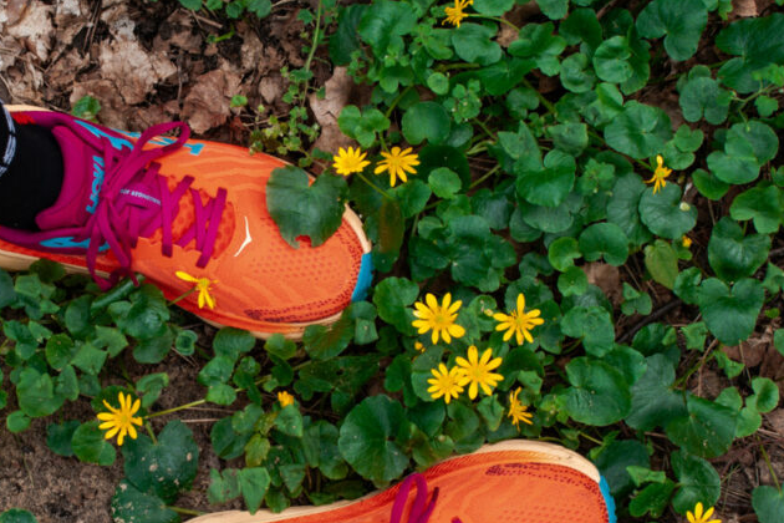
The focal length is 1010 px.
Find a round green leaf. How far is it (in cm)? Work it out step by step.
Position in the image: (162, 462)
Edges: (128, 481), (194, 442)
Size in pixels = √((194 − 128)² + (481 − 442)²) = 77 px
Real size ≈ 4.7 cm
Depth = focal length × real size ÷ size in pixels = 1010 × 4.7 ÷ 77 = 61.6 cm
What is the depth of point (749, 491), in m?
0.65
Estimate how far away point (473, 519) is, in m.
0.64
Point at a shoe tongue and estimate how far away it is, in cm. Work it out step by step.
Position in the image: (74, 182)
Edges: (65, 227), (81, 141)
Size in pixels = √((81 − 65)² + (227 − 141)²) = 87 px
Real size ≈ 5.1 cm
Depth = focal length × real size ÷ size in pixels = 1010 × 5.1 ÷ 87 = 59.2 cm
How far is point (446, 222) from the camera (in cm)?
62.2
